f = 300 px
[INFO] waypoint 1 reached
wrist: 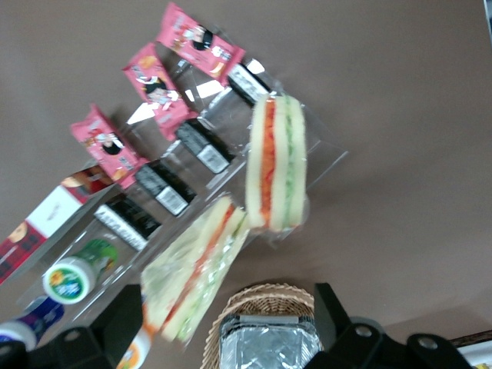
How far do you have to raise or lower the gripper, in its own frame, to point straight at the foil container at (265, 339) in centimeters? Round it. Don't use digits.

Twenty-five centimetres down.

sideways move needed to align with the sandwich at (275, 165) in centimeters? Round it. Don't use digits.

Three centimetres to the right.

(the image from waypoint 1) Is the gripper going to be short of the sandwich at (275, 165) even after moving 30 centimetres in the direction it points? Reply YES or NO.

NO.

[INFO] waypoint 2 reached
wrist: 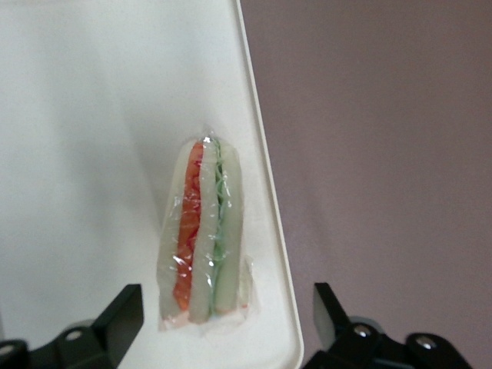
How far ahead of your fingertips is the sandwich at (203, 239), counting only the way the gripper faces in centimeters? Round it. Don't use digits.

Three centimetres.

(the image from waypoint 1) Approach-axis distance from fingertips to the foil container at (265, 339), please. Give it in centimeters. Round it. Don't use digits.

Thirty-one centimetres.

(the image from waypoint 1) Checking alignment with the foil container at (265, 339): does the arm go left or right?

Right.

